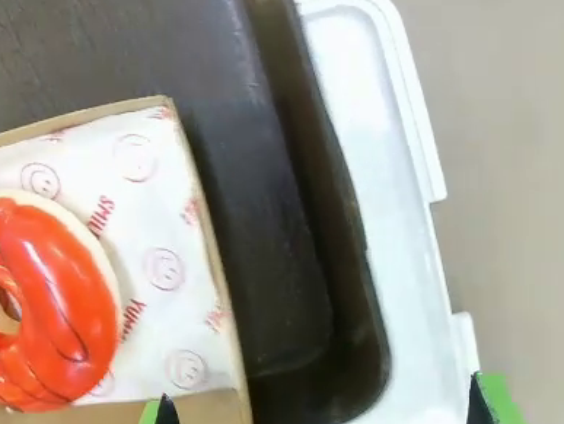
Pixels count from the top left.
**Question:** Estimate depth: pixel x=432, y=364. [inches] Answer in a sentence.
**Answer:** The distance from the camera to pixel x=432, y=364 comes out to 17 inches.

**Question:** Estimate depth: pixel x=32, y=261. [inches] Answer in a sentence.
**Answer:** The distance from the camera to pixel x=32, y=261 comes out to 6 inches.

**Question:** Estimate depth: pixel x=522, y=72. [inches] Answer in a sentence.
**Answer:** The distance from the camera to pixel x=522, y=72 comes out to 15 inches.

